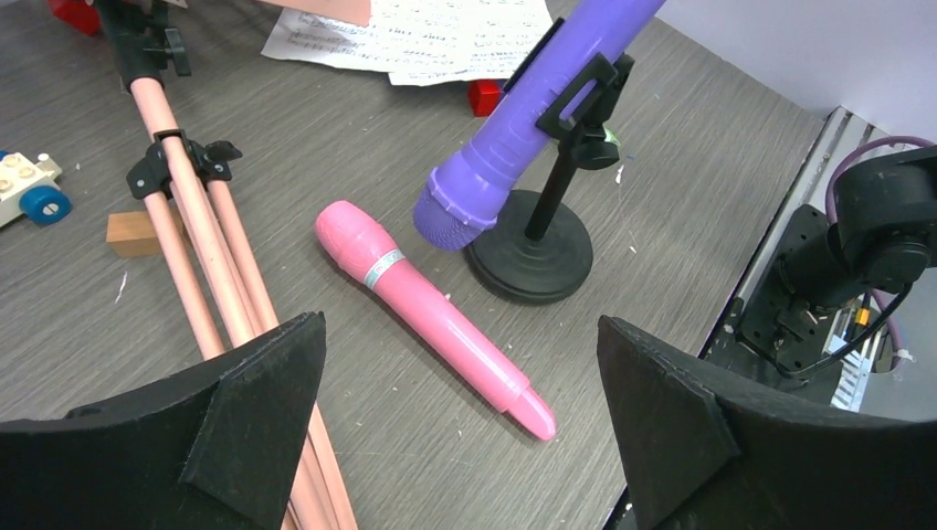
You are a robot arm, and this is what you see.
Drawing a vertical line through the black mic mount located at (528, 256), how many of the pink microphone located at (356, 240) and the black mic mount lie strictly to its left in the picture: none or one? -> one
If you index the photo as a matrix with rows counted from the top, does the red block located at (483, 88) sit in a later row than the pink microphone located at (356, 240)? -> no
